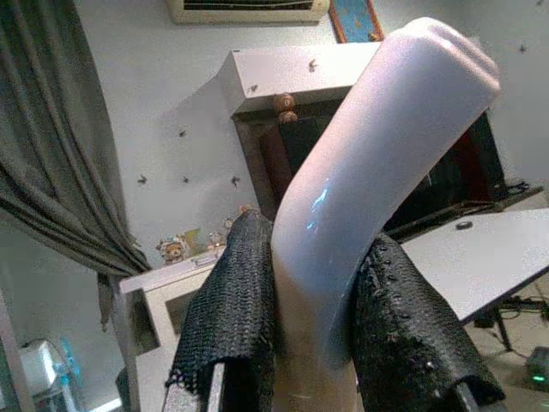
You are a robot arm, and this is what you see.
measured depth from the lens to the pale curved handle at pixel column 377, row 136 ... 6.6 centimetres
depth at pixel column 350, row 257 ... 6.9 centimetres
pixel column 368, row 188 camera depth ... 6.7 centimetres
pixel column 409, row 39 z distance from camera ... 6.5 centimetres
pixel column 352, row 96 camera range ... 7.2 centimetres
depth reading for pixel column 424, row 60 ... 6.3 centimetres
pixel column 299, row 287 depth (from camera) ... 7.0 centimetres
